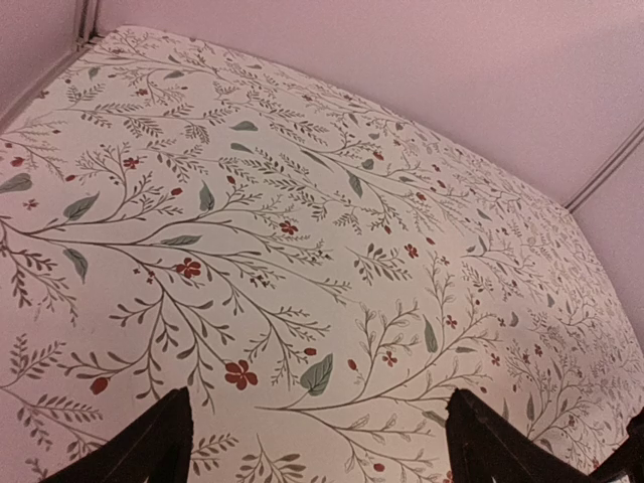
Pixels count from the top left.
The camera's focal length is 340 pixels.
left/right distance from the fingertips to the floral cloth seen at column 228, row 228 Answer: Left by 6.7cm.
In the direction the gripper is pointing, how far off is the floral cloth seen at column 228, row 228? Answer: 16.1cm.
